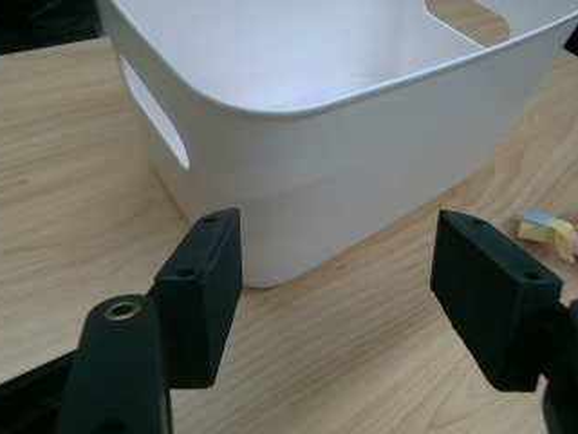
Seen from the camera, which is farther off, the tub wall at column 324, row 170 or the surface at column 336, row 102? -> The tub wall at column 324, row 170, by depth.
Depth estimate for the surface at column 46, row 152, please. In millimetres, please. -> Roughly 313 millimetres.
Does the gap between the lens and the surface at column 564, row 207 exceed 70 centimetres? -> no
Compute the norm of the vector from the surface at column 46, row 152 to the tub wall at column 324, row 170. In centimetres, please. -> Roughly 25.2 centimetres in a straight line.
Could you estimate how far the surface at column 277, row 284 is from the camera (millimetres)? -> 249 millimetres from the camera.
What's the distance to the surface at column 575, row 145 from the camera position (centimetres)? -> Roughly 37.7 centimetres from the viewpoint.
